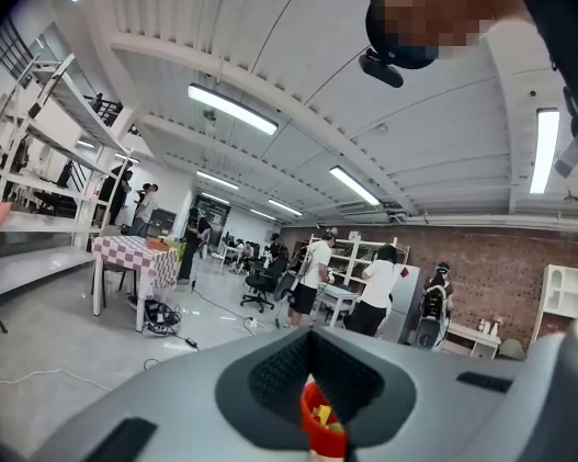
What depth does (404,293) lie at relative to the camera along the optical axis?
2.26 meters

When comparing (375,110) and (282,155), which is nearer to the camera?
(375,110)

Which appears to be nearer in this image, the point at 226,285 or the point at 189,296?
the point at 189,296

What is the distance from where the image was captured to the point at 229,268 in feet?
16.92

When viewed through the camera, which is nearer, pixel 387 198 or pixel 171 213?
pixel 387 198

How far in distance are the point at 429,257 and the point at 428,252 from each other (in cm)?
9.5

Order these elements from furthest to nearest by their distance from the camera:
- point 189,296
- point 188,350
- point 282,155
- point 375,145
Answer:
point 282,155, point 189,296, point 375,145, point 188,350

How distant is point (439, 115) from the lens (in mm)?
1117

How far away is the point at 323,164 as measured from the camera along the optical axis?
9.513 ft

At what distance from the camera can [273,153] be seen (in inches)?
120.20

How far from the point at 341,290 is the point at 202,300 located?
7.565 ft

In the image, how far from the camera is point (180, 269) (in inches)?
113.60

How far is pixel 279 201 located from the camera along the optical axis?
16.449ft

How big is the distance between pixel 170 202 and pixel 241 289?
12.511 feet

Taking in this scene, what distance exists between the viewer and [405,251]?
2.93m

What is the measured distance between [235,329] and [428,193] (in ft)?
12.38

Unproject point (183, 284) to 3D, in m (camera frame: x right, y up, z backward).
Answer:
(-1.929, -0.929, -2.676)

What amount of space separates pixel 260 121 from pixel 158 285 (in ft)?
6.92

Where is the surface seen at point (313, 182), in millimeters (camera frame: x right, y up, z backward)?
(542, 1124, -3740)

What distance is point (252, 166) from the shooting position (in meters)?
3.58

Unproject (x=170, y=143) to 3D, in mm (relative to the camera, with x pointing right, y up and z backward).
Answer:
(-2989, 2233, -3541)

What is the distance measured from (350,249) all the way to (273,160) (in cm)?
280.4

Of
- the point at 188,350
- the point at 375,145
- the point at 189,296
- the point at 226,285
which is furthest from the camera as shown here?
the point at 226,285
